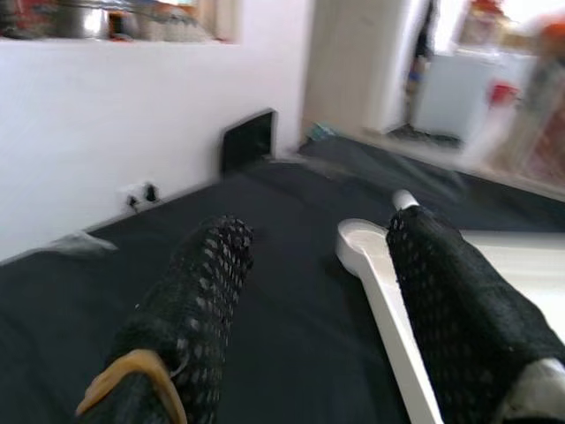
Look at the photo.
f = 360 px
Q1. Please tell me the depth of point (411, 251) as seen from the camera. In m, please.
A1. 0.08

Q2. At what distance from the camera does point (66, 238) appear (m)?
A2. 0.44

Q3. Estimate the real-world distance between point (195, 359) and point (358, 353). In m, please.
A3. 0.30

Q4. How far apart, point to point, are point (411, 251) and point (326, 336) (m)?
A4. 0.28

Q5. distance camera point (195, 359)
In m, please.
A5. 0.06

